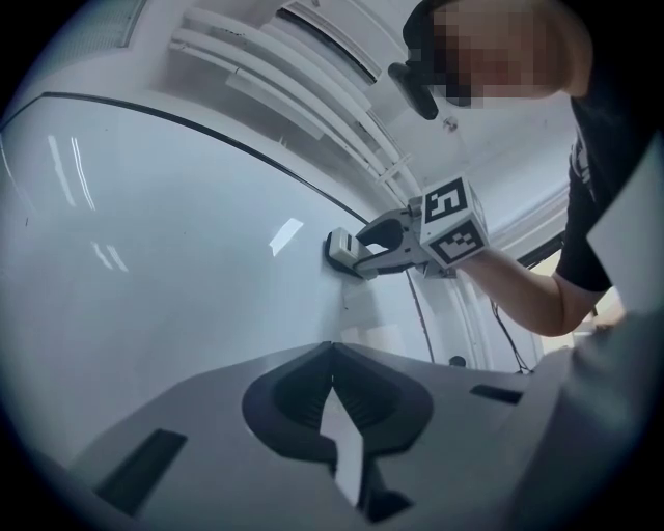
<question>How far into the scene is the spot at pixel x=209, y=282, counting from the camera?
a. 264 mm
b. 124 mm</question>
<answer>b</answer>
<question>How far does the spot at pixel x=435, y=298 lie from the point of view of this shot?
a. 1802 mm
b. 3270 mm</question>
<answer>a</answer>
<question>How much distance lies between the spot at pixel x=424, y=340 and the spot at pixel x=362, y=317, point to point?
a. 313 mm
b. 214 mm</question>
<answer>a</answer>
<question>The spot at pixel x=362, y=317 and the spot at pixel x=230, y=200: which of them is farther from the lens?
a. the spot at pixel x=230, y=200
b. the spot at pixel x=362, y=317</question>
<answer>b</answer>
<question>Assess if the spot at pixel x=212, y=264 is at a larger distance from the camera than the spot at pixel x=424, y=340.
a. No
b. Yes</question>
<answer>a</answer>
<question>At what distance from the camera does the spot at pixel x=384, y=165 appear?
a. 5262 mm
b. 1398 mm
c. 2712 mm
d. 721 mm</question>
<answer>b</answer>
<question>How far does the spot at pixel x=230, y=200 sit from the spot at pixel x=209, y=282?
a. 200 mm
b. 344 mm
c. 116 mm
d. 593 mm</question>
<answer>c</answer>
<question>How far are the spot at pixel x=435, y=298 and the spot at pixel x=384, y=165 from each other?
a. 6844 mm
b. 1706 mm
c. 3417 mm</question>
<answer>b</answer>
